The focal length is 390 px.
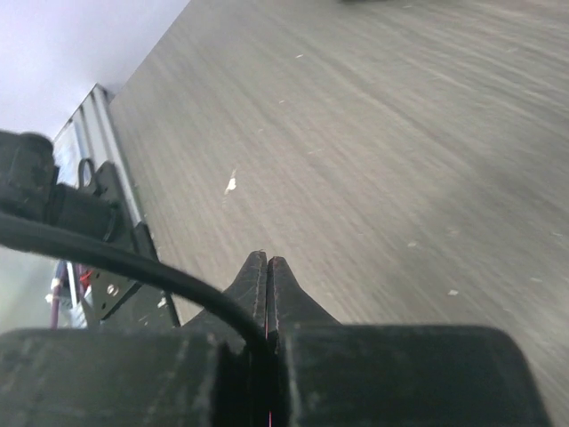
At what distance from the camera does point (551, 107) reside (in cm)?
20.4

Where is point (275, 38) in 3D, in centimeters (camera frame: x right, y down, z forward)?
(-0.9, -16.8, 37.1)

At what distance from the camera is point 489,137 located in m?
0.22

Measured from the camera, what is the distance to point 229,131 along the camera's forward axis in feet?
1.18

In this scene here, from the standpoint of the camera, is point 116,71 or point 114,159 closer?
point 114,159

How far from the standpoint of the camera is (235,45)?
40.8 centimetres

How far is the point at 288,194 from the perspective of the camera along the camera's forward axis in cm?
28.9

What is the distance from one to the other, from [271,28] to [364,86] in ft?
0.49

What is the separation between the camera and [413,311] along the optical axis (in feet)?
0.68

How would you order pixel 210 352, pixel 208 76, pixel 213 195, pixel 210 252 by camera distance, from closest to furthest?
pixel 210 352 → pixel 210 252 → pixel 213 195 → pixel 208 76

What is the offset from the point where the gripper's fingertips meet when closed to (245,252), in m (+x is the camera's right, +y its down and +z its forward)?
(-0.023, 0.010, 0.144)

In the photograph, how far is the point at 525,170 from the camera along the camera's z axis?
200mm

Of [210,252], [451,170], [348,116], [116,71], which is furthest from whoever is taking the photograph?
[116,71]

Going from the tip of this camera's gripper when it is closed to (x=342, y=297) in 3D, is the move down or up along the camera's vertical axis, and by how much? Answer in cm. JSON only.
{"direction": "down", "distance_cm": 3.1}

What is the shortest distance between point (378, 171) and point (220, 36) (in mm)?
285

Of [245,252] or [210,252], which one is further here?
[210,252]

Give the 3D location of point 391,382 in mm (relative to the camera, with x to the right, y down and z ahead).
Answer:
(9, 14, 31)

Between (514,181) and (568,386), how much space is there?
3.85 inches

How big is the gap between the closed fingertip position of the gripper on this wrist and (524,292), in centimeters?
12.5

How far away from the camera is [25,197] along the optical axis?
1.014ft

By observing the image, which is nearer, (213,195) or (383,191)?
(383,191)

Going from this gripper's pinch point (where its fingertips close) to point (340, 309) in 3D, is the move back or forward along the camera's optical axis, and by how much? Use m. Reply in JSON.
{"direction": "forward", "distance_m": 0.083}

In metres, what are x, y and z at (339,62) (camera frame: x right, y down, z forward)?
(0.043, -0.120, 0.307)

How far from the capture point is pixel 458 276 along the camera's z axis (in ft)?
0.66

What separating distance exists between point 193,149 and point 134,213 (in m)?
0.09

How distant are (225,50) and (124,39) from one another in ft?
0.88

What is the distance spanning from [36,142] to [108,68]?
0.33m
